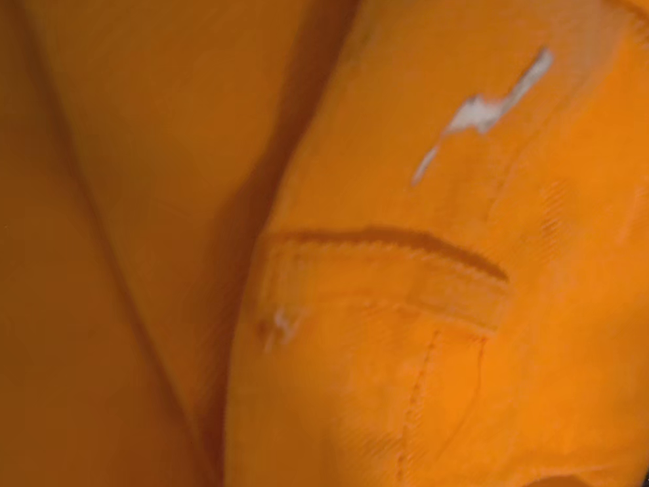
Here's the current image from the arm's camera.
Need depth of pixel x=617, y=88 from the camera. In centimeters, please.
From the lens, pixel x=617, y=88 is about 8.1 cm away.
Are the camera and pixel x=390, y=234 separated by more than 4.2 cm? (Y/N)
Y
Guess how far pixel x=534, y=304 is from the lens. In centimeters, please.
Along the camera's viewing axis, pixel x=534, y=304 is 8.8 cm out.
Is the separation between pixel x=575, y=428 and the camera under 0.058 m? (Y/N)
N
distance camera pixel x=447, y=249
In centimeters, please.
The distance from the camera to pixel x=447, y=249 is 7.7 cm.
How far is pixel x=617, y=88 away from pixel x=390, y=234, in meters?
Pixel x=617, y=88 and pixel x=390, y=234 sit about 0.052 m from each other.
